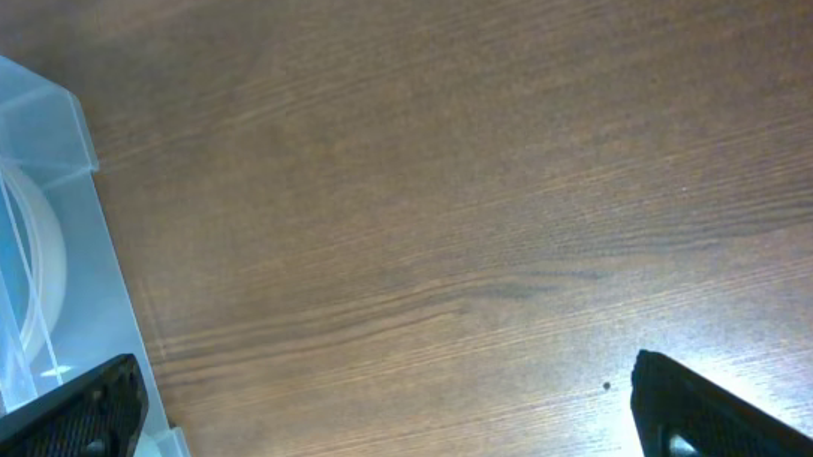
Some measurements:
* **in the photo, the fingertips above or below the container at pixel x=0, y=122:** Below
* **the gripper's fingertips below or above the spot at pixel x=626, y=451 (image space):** Above
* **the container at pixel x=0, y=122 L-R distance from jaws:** Left 0.235 meters
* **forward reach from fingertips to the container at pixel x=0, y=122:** 0.218 meters
